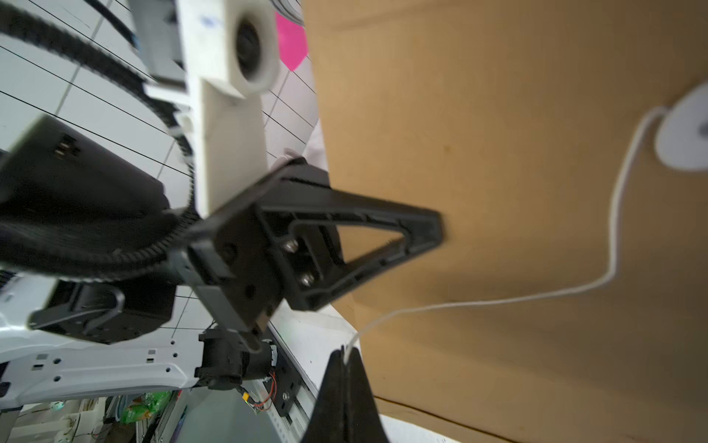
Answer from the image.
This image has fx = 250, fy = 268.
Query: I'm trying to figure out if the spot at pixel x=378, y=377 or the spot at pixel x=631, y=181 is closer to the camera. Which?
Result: spot at pixel x=631, y=181
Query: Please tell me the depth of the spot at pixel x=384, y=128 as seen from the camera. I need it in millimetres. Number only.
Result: 97
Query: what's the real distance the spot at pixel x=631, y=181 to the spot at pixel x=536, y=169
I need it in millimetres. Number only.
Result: 25
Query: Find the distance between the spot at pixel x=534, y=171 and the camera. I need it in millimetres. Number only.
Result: 84
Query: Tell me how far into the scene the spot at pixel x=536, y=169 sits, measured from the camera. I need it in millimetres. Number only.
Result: 83
